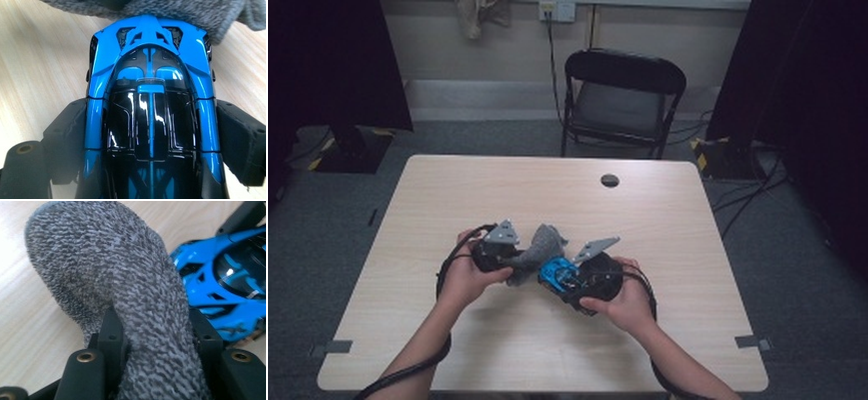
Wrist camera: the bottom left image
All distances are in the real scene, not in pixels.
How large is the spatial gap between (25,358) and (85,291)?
0.094 metres

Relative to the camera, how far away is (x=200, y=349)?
72 millimetres

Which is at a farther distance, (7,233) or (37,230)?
(7,233)

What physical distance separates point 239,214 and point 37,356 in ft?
0.568

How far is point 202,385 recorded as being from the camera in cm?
6.5

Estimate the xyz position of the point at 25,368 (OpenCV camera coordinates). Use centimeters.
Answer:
(-7.6, 4.8, 15.4)

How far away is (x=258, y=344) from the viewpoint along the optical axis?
0.574 ft

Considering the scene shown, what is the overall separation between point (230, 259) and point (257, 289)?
0.93 inches

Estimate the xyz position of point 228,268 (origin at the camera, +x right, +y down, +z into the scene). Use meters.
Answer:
(0.055, -0.019, 0.130)

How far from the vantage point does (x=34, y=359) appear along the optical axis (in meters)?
0.158

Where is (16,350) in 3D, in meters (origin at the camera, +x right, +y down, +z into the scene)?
(-0.086, 0.037, 0.161)

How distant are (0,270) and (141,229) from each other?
163mm

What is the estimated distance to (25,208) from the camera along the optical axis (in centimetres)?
25.2

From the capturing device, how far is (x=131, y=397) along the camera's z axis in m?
0.063

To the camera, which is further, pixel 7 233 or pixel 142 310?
pixel 7 233

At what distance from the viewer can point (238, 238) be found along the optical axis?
0.480 ft

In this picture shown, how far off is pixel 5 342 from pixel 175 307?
14.3 cm

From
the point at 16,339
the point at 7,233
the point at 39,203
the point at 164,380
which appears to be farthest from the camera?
the point at 39,203

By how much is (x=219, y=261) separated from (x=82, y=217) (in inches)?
3.24

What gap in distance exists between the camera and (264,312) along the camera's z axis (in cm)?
11.5

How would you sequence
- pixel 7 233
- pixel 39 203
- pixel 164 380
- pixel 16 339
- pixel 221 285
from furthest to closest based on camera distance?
1. pixel 39 203
2. pixel 7 233
3. pixel 16 339
4. pixel 221 285
5. pixel 164 380

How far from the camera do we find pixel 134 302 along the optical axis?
0.254 feet
